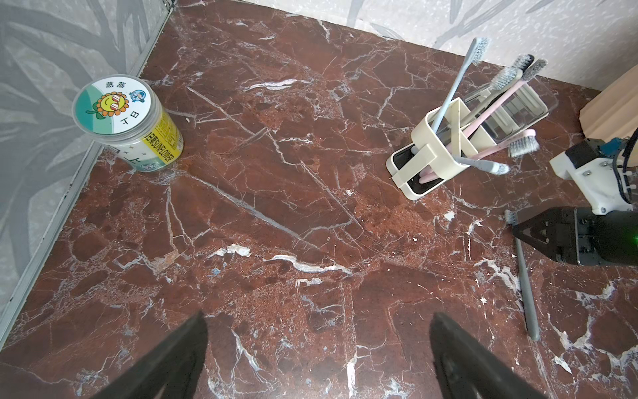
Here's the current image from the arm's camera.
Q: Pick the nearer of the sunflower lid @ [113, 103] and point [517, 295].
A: The sunflower lid @ [113, 103]
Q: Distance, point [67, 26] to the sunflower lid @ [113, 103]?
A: 18.0 cm
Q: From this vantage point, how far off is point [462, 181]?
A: 39.9 cm
